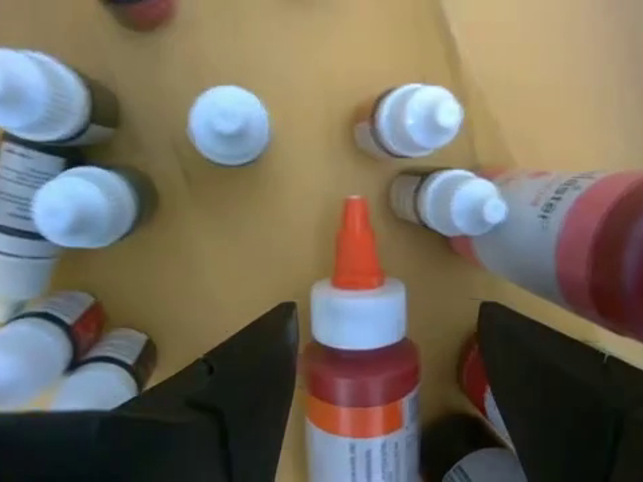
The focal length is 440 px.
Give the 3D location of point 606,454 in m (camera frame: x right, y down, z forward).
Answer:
(0.041, 0.031, 0.059)

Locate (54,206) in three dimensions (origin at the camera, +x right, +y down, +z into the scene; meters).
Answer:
(-0.052, -0.007, 0.088)

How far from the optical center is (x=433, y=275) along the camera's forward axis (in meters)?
0.15

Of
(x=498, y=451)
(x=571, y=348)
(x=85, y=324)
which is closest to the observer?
(x=571, y=348)

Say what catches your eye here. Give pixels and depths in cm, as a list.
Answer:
- larger red bottle [614,241]: 7.6 cm

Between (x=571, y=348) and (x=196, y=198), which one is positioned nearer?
(x=571, y=348)

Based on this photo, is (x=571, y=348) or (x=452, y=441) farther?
(x=452, y=441)

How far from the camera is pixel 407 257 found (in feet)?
0.48

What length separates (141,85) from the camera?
0.409 ft

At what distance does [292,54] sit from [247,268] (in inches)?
2.60

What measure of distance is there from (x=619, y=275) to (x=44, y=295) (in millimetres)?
138

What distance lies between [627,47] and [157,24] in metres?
0.15

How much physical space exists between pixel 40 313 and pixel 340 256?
7.6 centimetres

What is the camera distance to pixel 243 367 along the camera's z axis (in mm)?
73

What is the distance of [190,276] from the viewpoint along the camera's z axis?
0.447ft

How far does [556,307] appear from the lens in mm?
161

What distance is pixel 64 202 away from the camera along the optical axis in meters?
0.09

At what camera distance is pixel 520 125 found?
0.14 meters
